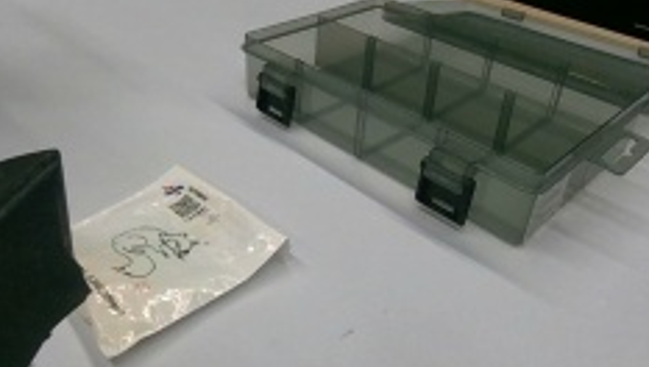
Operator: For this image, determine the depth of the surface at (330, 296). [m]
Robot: 0.249 metres
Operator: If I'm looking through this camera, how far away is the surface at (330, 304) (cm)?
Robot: 24.5 centimetres
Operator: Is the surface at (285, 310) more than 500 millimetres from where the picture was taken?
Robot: no
